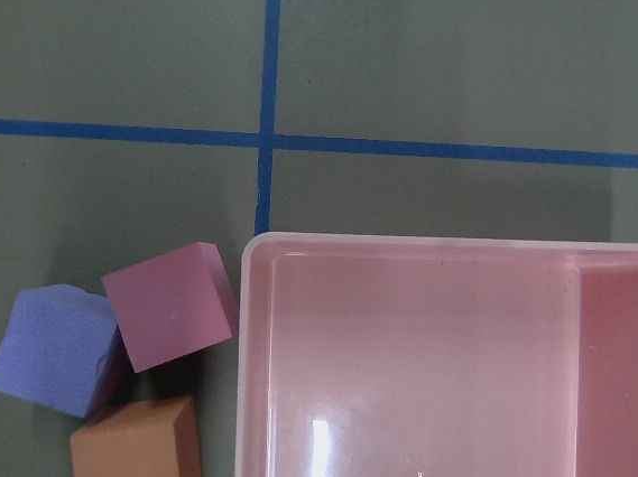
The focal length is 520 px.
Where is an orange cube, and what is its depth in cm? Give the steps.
Position in the image: (136, 455)
Opposite edges: (73, 468), (199, 454)
Size in pixels = √((199 - 73)² + (468 - 454)²) = 127 px
Real size ≈ 7.9 cm
Depth = focal length × real size / size in pixels = 520 × 7.9 / 127 = 32.3 cm
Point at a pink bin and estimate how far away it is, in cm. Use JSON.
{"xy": [427, 376], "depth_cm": 37.0}
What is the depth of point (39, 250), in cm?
35.7
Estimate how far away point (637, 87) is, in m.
0.382
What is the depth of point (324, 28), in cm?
36.9
